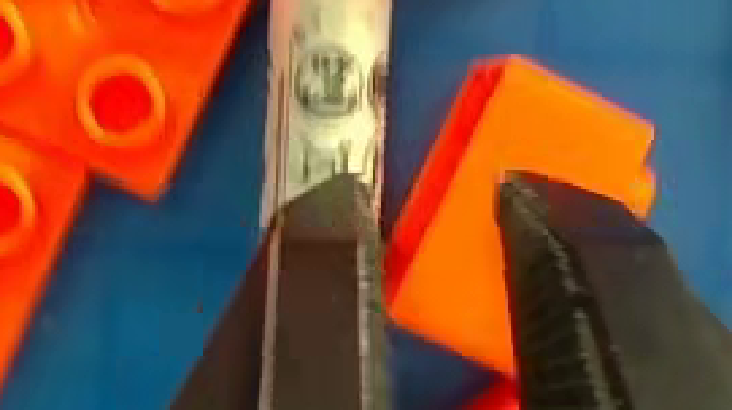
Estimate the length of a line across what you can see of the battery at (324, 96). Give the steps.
Physical span: about 1.3 cm
Opposite edges: (271, 94), (385, 99)
Apparent span = sqrt((385 - 271)^2 + (99 - 94)^2) = 114 px
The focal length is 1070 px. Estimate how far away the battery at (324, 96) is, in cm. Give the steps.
Depth = focal length * physical span / apparent span = 1070 * 1.3 / 114 = 12.2 cm
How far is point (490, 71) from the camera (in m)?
0.133
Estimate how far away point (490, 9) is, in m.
0.140
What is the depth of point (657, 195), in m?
0.147
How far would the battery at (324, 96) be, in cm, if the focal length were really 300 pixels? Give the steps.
Depth = focal length * physical span / apparent span = 300 * 1.3 / 114 = 3.4 cm
